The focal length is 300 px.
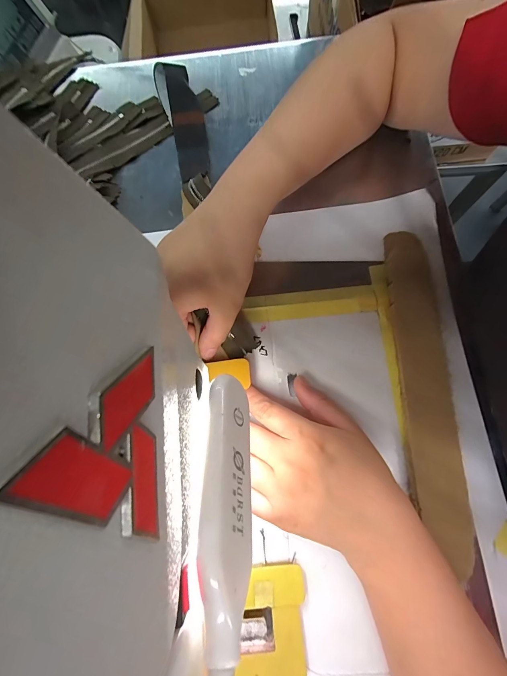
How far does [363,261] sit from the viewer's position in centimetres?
27.6

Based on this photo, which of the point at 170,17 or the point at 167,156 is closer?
the point at 167,156

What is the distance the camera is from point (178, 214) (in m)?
0.298

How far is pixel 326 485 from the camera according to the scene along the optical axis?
0.190 meters

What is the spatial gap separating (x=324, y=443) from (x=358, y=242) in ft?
0.612

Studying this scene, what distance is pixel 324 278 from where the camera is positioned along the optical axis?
0.282m

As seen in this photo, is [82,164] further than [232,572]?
Yes

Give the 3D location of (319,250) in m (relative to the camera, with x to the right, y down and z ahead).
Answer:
(0.062, -0.081, 0.280)

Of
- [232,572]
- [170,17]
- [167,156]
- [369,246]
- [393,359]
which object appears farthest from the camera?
[170,17]

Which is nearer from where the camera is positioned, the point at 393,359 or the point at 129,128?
the point at 393,359

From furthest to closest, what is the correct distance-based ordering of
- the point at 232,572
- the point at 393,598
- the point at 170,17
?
the point at 170,17, the point at 393,598, the point at 232,572

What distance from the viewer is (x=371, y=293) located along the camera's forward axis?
26.8 centimetres

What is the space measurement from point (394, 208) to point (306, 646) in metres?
0.356

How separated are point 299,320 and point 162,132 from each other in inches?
9.74

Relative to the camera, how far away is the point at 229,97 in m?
0.331

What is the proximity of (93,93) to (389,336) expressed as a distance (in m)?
0.411

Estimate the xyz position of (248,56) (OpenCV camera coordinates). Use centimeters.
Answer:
(-0.6, -31.8, 34.1)

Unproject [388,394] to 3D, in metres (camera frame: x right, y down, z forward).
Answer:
(0.112, 0.047, 0.252)

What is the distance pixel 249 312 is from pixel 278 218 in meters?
0.098

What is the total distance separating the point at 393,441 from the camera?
0.245 m

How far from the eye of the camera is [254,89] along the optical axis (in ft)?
1.087

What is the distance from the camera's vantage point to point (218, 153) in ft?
1.019

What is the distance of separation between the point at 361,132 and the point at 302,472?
0.292 m
